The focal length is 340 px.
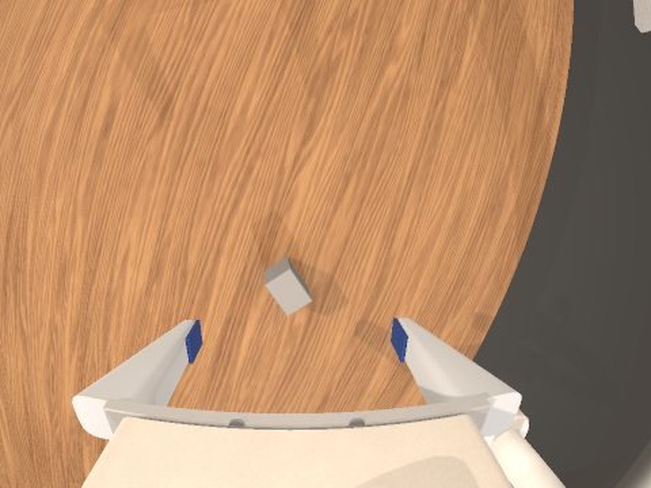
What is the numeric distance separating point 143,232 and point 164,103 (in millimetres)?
105

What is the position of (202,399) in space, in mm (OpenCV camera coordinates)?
(-114, 150, 287)

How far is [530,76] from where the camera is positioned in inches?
10.92

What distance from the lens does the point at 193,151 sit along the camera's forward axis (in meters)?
0.239

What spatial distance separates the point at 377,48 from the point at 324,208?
14.2cm

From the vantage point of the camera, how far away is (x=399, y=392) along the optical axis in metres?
0.325

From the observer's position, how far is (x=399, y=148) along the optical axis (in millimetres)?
269

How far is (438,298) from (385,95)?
18.7 centimetres

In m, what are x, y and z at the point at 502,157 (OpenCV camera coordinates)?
(0.170, -0.080, 0.289)

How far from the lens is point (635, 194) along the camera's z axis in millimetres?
1137

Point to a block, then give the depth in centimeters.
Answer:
[286, 286], 24.0 centimeters

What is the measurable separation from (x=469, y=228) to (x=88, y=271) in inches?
13.51

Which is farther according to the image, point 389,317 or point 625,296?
point 625,296

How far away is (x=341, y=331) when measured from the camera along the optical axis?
0.969 ft

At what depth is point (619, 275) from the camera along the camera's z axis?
1211 millimetres

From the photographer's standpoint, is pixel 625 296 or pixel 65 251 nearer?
pixel 65 251

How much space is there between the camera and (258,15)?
0.735 feet
